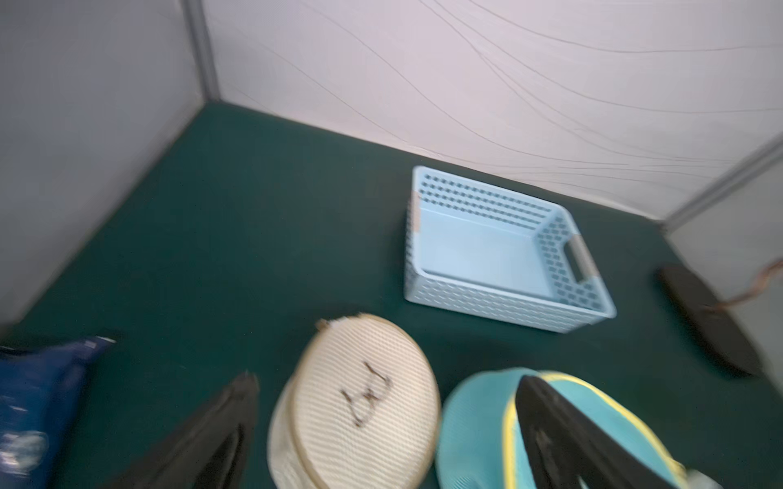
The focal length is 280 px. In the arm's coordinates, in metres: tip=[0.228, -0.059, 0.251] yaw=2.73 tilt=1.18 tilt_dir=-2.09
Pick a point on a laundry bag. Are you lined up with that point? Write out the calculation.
Laundry bag: at (355, 425)
Spot straight below the gripper: (335, 445)
Offset right in the picture ~ 0.016 m
Offset up in the picture ~ 0.014 m
Picture right, in the arm's axes = (cos(yaw), sin(yaw)) = (cos(2.73), sin(2.73)) = (-0.916, 0.400)
Picture up, in the arm's axes = (-sin(yaw), cos(yaw)) = (-0.400, -0.916)
Move = offset right * picture right + offset up * picture up = 0.016 * (-0.916, 0.400) + 0.014 * (-0.400, -0.916) = (-0.020, -0.006) m
New position = tip + move = (0.228, -0.059) + (-0.020, -0.006) = (0.208, -0.065) m
Distance to move = sqrt((-0.020)**2 + (-0.006)**2) = 0.021 m
Lined up (within 0.02 m)? 0.021 >= 0.02, so no
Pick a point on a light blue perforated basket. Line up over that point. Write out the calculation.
Light blue perforated basket: at (498, 260)
Spot straight below the gripper: (335, 445)
Offset right in the picture ~ 0.268 m
Offset up in the picture ~ 0.262 m
Picture right, in the arm's axes = (cos(yaw), sin(yaw)) = (cos(2.73), sin(2.73)) = (-0.916, 0.400)
Picture up, in the arm's axes = (-sin(yaw), cos(yaw)) = (-0.400, -0.916)
Move = offset right * picture right + offset up * picture up = 0.268 * (-0.916, 0.400) + 0.262 * (-0.400, -0.916) = (-0.350, -0.133) m
New position = tip + move = (0.228, -0.059) + (-0.350, -0.133) = (-0.122, -0.192) m
Distance to move = sqrt((-0.350)**2 + (-0.133)**2) = 0.374 m
Lined up already (within 0.02 m)? 0.374 >= 0.02, so no
